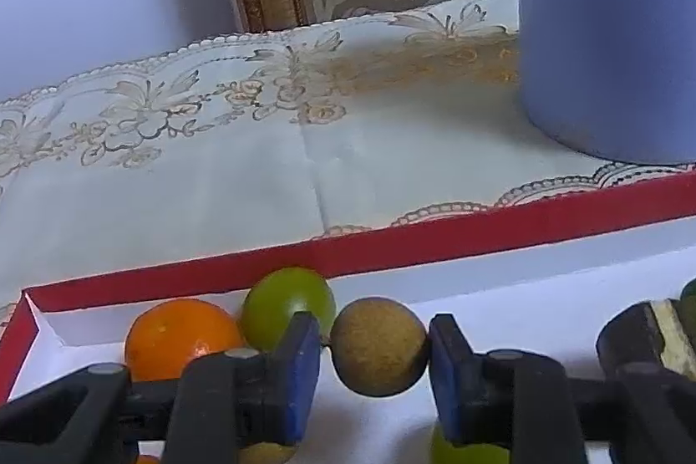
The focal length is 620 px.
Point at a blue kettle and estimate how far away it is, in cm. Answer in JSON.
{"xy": [655, 17], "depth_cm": 25.9}
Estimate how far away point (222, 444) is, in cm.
7.3
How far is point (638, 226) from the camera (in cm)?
23.3
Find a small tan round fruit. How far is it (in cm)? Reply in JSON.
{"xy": [377, 341], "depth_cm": 13.5}
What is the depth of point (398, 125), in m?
0.364
